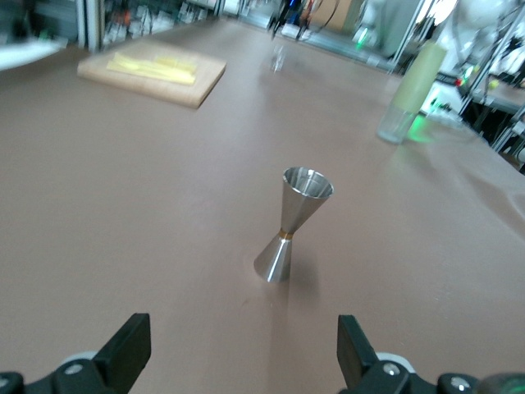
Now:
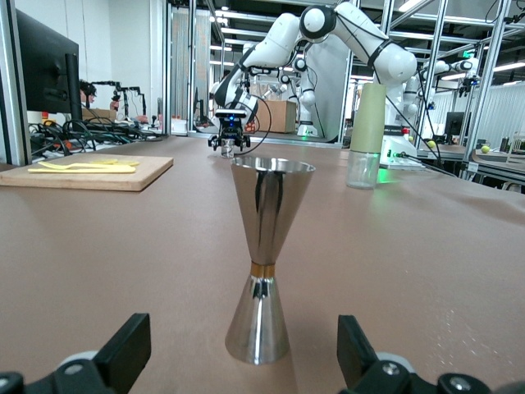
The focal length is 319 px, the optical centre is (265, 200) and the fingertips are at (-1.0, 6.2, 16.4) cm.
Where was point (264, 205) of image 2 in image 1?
[296, 207]
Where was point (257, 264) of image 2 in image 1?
[284, 231]
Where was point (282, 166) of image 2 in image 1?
[312, 186]
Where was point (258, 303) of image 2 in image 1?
[278, 251]
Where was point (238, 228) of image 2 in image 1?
[274, 169]
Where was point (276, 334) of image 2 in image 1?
[283, 269]
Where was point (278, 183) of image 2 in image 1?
[307, 203]
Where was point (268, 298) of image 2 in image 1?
[285, 250]
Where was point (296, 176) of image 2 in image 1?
[319, 199]
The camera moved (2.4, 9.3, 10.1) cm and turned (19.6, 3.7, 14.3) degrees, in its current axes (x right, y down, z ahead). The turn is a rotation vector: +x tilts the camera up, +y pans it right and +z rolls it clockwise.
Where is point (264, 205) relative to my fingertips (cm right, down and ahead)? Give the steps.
Same point in image 1: (296, 207)
Lens distortion: small
Corrected for the turn = (296, 207) rotated by (-19.6, -3.7, -14.3) degrees = (292, 314)
Disparity in y = 314 - 205 = 109 px
Pixels from centre = 314 - 200 = 114 px
Depth = (focal length * move down - pixels from centre * move ahead) / disparity = (319 * 9.3 - 114 * 10.1) / 109 = (2966.7 - 1151.4) / 109 = 1815.3 / 109 = 16.7 cm
Right of the camera = (x - centre x) * depth / focal length = (264 - 265) * 16.7 / 319 = -0.1 cm
Down from the camera = (y - centre y) * depth / focal length = (205 - 200) * 16.7 / 319 = 0.3 cm
From the fingertips = (right, down, depth) - fingertips = (-0.1, 0.3, 16.7) - (-1.0, 6.2, 16.4) = (0.9, -5.9, 0.3) cm
Between the fingers? no
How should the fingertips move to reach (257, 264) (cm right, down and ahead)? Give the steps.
Same point in image 1: (284, 231)
Lens distortion: small
Corrected for the turn = (284, 231) rotated by (-19.6, -3.7, -14.3) degrees = (286, 344)
Disparity in y = 344 - 264 = 80 px
Pixels from centre = 344 - 200 = 144 px
Depth = (focal length * move down - pixels from centre * move ahead) / disparity = (319 * 9.3 - 144 * 10.1) / 80 = (2966.7 - 1454.4) / 80 = 1512.3 / 80 = 18.9 cm
Right of the camera = (x - centre x) * depth / focal length = (257 - 265) * 18.9 / 319 = -0.5 cm
Down from the camera = (y - centre y) * depth / focal length = (264 - 200) * 18.9 / 319 = 3.8 cm
From the fingertips = (right, down, depth) - fingertips = (-0.5, 3.8, 18.9) - (-1.0, 6.2, 16.4) = (0.5, -2.4, 2.5) cm
Between the fingers? no
